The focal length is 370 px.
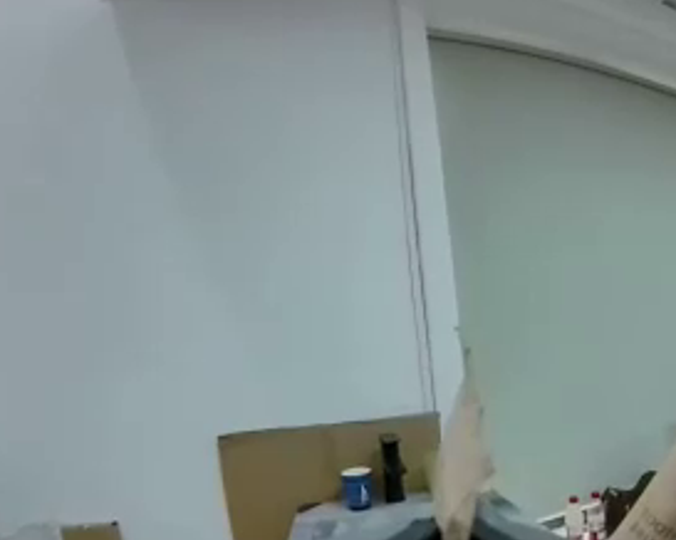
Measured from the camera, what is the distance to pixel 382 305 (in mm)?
1054

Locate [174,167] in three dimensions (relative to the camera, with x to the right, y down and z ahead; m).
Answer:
(-0.497, -0.315, 1.155)

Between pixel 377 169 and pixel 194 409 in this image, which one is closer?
pixel 194 409

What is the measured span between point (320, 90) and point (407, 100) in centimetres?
28.1

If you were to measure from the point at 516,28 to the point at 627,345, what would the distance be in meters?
1.508

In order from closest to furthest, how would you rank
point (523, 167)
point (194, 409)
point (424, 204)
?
point (194, 409) < point (424, 204) < point (523, 167)

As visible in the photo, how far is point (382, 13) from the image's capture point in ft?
4.357

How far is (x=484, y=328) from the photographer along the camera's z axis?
3.833ft

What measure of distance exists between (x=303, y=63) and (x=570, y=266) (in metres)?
1.200

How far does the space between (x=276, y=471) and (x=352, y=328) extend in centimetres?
44.2

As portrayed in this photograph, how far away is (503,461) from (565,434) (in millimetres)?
269

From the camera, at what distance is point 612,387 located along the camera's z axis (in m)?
1.108

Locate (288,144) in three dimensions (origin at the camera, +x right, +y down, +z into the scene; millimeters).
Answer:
(-157, -382, 1176)

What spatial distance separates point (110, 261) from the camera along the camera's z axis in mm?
1086

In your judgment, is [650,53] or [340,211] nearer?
[340,211]

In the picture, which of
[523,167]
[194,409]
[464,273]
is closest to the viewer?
[194,409]

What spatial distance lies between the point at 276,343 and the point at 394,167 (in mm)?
635

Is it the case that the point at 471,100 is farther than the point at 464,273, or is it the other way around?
the point at 471,100

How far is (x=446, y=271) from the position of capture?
105.1cm

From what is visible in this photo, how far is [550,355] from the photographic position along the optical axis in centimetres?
114.2

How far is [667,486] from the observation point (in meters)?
0.131

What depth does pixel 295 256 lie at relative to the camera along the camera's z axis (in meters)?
1.090

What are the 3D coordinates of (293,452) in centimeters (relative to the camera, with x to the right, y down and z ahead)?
(-13.5, 47.2, 92.9)
